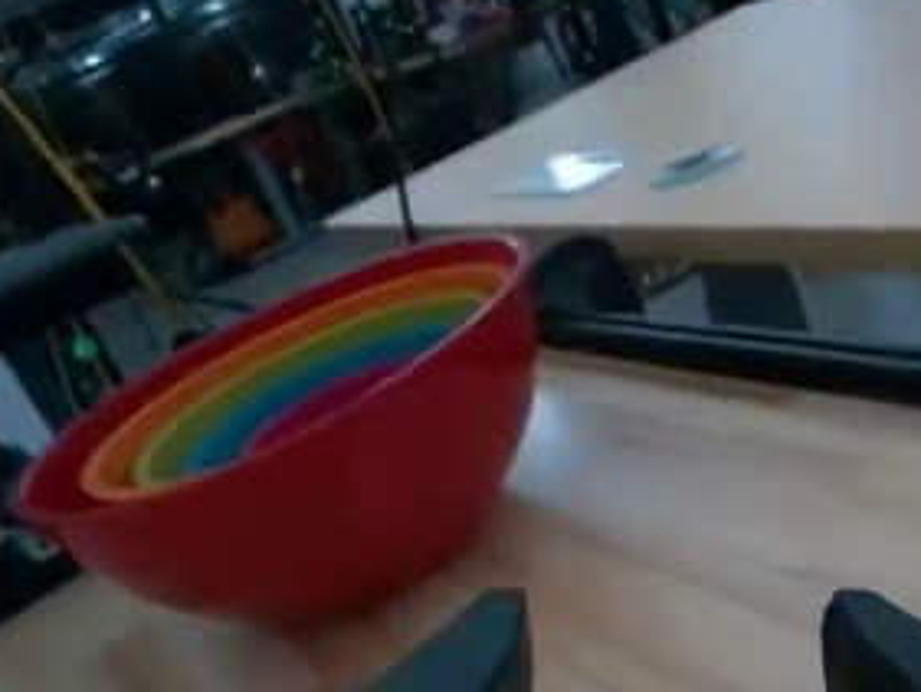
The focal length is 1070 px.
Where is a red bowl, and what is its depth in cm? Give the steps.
Position in the image: (290, 539)
Opposite edges: (81, 567), (537, 356)
Size in pixels = √((537 − 81)² + (567 − 356)²) = 502 px
Real size ≈ 21.2 cm
Distance from the camera = focal length × real size / size in pixels = 1070 × 21.2 / 502 = 45.2 cm
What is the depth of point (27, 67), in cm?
433.1
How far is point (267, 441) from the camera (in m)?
0.565
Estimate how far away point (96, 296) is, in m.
1.130
